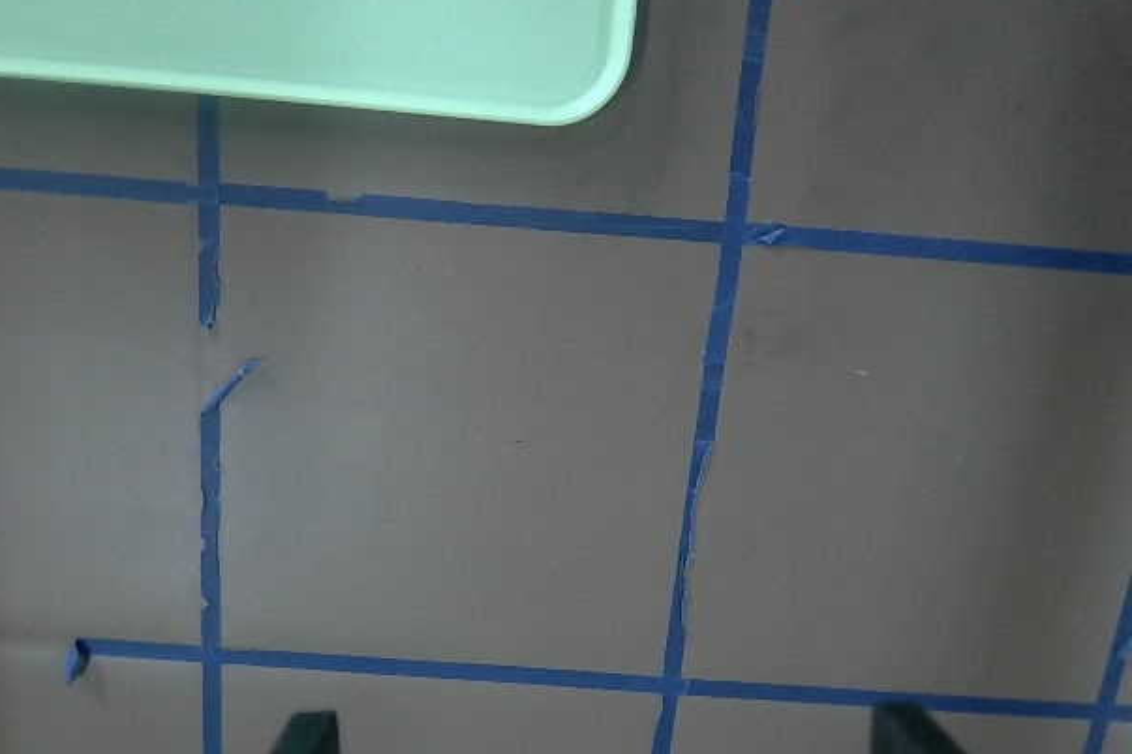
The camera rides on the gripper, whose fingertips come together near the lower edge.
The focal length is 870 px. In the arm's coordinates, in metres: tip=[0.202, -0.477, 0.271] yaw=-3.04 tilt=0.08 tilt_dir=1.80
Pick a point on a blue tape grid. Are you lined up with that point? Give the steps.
Blue tape grid: pixel (213, 194)
Where the gripper would land: (557, 430)
Gap right in the picture ~ -0.156 m
Gap up in the picture ~ 0.116 m
Picture right, in the arm's axes = (cos(yaw), sin(yaw)) = (cos(-3.04), sin(-3.04)) = (-0.995, -0.101)
Picture up, in the arm's axes = (-sin(yaw), cos(yaw)) = (0.101, -0.995)
Move = gap right * picture right + gap up * picture up = -0.156 * (-0.995, -0.101) + 0.116 * (0.101, -0.995) = (0.167, -0.100) m
Target = tip + move = (0.202, -0.477) + (0.167, -0.100) = (0.369, -0.577) m
Length of the move = sqrt(0.167**2 + (-0.100)**2) = 0.195 m
Lined up (within 0.02 m)? 0.195 >= 0.02, so no
